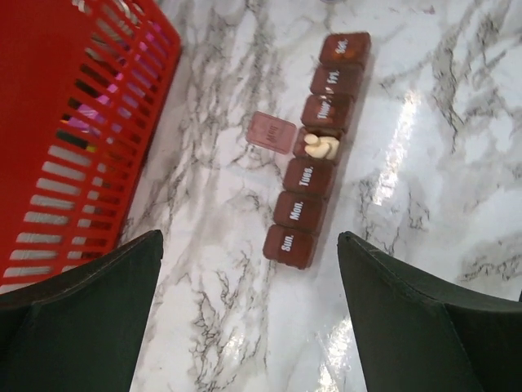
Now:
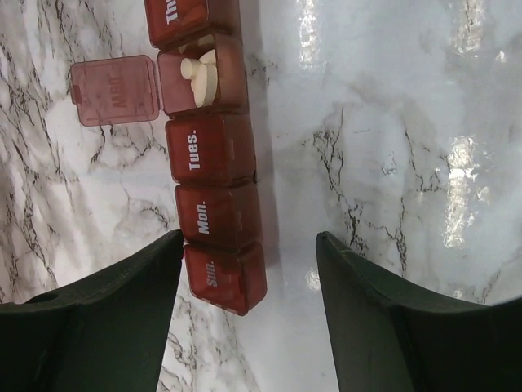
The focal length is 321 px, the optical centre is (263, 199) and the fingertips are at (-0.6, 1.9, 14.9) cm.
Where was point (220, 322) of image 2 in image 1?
[262, 279]
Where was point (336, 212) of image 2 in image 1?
[359, 226]
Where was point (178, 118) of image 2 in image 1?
[300, 158]
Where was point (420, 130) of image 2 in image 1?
[417, 194]
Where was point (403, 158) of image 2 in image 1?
[404, 206]
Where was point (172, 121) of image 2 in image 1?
[296, 158]
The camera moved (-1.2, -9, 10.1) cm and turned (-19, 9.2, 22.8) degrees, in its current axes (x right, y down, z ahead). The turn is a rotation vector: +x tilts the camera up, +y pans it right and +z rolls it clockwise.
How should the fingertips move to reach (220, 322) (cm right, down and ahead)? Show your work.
In image 1: (262, 279)
Lens distortion: small
With the camera's turn undone = (262, 279) rotated by (19, -9.2, -22.8) degrees = (221, 178)
Shift in y = 178 - 322 = -144 px
Pixels from centre = 178 - 199 = -21 px
Depth = (focal length × move down - pixels from centre × move ahead) / shift = (321 × (-9) - (-21) × 10.1) / (-144) = (-2889 - (-212.1)) / (-144) = -2676.9 / (-144) = 18.6 cm
Right of the camera = (x - centre x) × depth / focal length = (220 - 263) × 18.6 / 321 = -2.5 cm
Down from the camera = (y - centre y) × depth / focal length = (322 - 199) × 18.6 / 321 = 7.1 cm
From the fingertips = (right, down, depth) - fingertips = (-2.5, 7.1, 18.6) - (-0.6, 1.9, 14.9) = (-1.9, 5.2, 3.7) cm
Would the fingertips close on that exact spot? no
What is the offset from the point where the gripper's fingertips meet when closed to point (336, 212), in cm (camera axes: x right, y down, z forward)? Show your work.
In image 1: (359, 226)
Lens distortion: small
With the camera's turn undone = (359, 226) rotated by (19, -9.2, -22.8) degrees = (290, 91)
Shift in y = 91 - 212 = -121 px
Pixels from centre = 91 - 199 = -108 px
Depth = (focal length × move down - pixels from centre × move ahead) / shift = (321 × (-9) - (-108) × 10.1) / (-121) = (-2889 - (-1090.8)) / (-121) = -1798.2 / (-121) = 14.9 cm
Right of the camera = (x - centre x) × depth / focal length = (336 - 263) × 14.9 / 321 = 3.4 cm
Down from the camera = (y - centre y) × depth / focal length = (212 - 199) × 14.9 / 321 = 0.6 cm
From the fingertips = (right, down, depth) - fingertips = (3.4, 0.6, 14.9) - (-0.6, 1.9, 14.9) = (4.0, -1.3, 0.0) cm
Would the fingertips close on that exact spot? maybe
